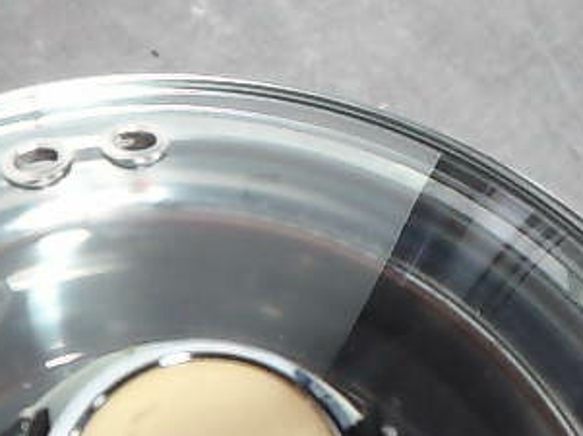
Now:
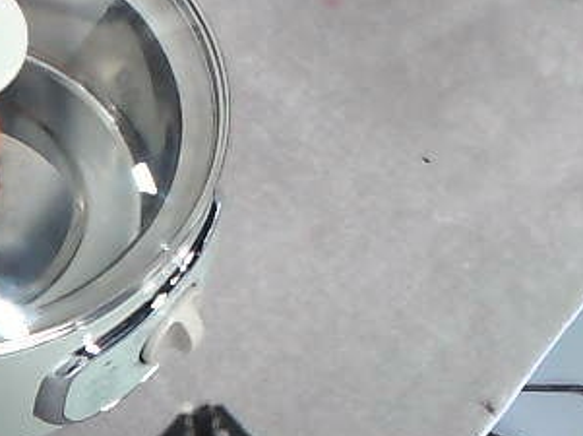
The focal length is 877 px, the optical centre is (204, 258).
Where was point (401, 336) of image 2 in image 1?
out of view
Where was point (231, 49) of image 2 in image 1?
hidden
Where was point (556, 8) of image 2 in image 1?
out of view
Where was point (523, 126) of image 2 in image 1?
out of view
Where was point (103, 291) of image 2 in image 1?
out of view
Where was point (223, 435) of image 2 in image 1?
on the gripper
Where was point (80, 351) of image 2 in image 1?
out of view
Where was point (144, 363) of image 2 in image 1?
out of view
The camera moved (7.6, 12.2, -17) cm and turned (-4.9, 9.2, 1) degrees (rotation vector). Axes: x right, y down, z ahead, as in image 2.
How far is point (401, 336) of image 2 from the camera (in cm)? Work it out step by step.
Same point in image 1: out of view, so can't triangulate
Depth by eye: about 50.1 cm
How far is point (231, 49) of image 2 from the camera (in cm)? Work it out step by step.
Same point in image 1: hidden, so can't triangulate
Depth by eye: about 56.8 cm
